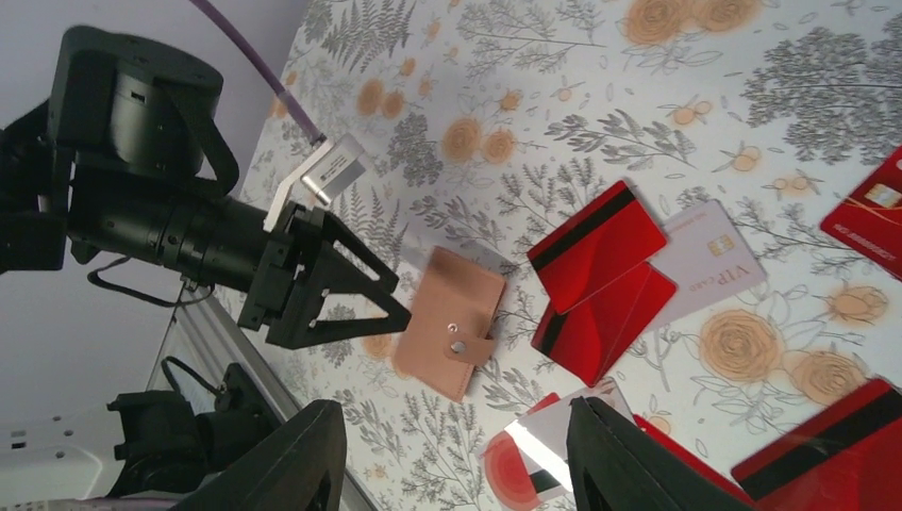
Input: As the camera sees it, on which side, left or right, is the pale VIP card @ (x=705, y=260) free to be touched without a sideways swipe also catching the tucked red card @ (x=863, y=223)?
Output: left
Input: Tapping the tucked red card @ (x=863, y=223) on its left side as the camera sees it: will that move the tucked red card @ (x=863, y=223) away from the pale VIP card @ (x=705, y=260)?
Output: yes
